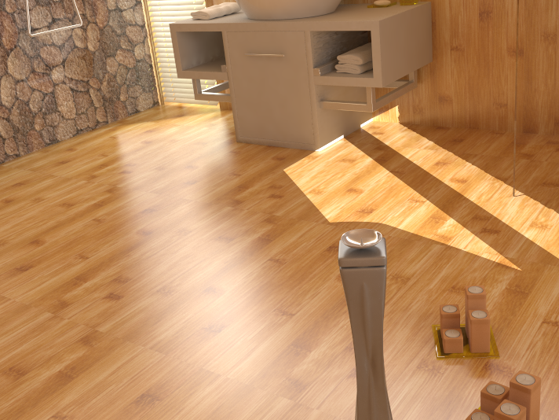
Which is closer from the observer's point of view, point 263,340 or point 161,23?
point 263,340

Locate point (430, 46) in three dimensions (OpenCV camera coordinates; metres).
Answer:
(0.68, -0.74, 3.14)

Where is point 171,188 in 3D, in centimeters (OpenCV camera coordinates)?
(-45, -9, 288)

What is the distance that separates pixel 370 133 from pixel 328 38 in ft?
1.67

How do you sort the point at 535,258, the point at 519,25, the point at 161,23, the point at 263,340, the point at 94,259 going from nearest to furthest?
the point at 263,340 → the point at 535,258 → the point at 519,25 → the point at 94,259 → the point at 161,23

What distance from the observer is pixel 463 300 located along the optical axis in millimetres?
1836

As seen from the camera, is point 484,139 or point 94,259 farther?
point 484,139

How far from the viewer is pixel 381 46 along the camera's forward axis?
2769mm

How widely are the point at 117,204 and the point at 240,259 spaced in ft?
2.63

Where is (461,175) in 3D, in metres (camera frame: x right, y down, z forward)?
(0.69, -0.13, 2.67)

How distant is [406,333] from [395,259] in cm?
40

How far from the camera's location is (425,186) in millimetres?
2608

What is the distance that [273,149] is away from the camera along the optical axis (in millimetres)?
3228

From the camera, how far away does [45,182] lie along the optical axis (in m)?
3.13

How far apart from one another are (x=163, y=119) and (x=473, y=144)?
180 centimetres

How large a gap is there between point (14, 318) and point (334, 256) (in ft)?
3.15

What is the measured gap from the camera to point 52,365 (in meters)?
1.76

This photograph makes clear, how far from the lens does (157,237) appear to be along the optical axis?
95.7 inches

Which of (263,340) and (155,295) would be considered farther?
(155,295)

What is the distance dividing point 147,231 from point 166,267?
1.06ft

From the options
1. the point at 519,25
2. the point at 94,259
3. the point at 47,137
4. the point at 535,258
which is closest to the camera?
the point at 535,258

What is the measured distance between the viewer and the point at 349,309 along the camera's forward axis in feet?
3.84

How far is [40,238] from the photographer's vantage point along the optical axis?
2.53 metres
